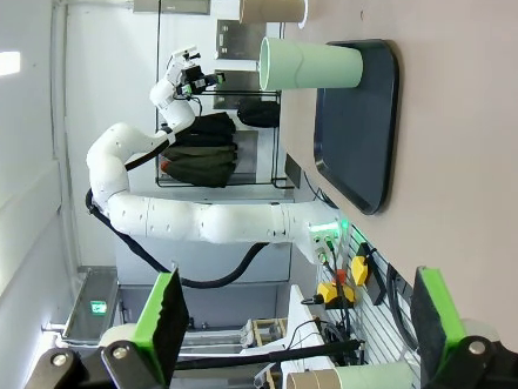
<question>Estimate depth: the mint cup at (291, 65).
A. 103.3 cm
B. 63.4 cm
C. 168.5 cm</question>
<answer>B. 63.4 cm</answer>
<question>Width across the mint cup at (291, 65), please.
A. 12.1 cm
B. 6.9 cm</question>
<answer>B. 6.9 cm</answer>
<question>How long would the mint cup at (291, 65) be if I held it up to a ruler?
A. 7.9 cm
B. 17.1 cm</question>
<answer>B. 17.1 cm</answer>
